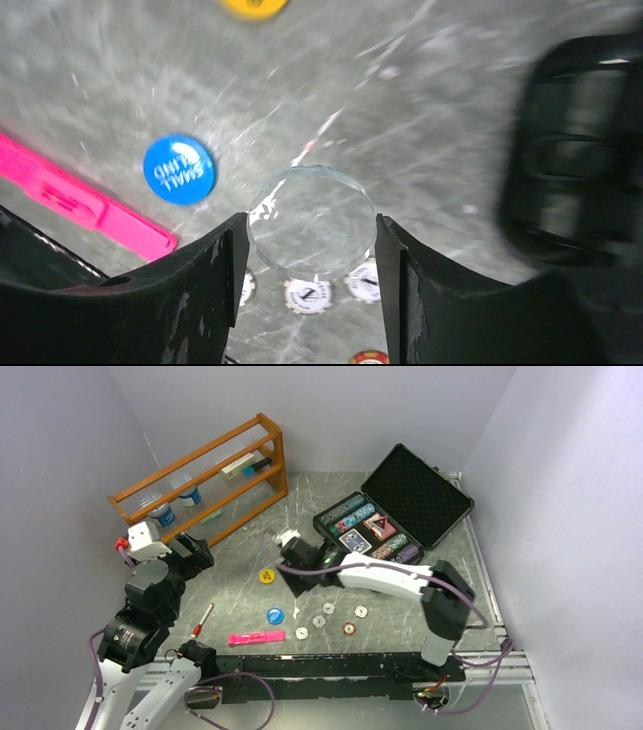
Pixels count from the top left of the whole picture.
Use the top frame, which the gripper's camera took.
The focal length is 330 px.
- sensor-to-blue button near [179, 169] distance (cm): 22.8
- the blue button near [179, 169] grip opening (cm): 5.2
